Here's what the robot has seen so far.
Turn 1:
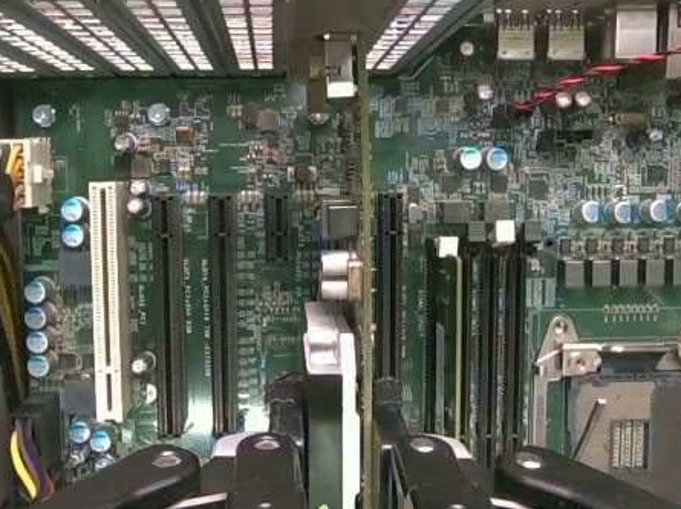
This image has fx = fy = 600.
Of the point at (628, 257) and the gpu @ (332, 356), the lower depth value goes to the gpu @ (332, 356).
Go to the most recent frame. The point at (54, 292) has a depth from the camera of 0.22m.
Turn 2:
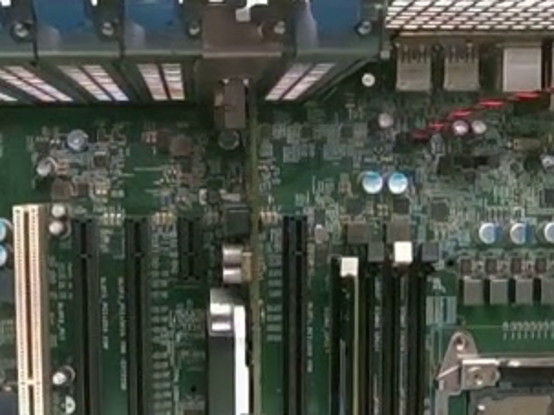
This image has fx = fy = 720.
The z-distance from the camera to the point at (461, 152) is 0.29m.
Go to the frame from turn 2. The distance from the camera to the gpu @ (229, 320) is 0.22m.
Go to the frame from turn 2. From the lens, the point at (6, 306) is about 0.27m away.
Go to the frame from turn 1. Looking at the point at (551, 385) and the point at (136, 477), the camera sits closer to the point at (136, 477).
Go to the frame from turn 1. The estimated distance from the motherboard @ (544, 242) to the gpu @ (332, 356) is 0.13m.
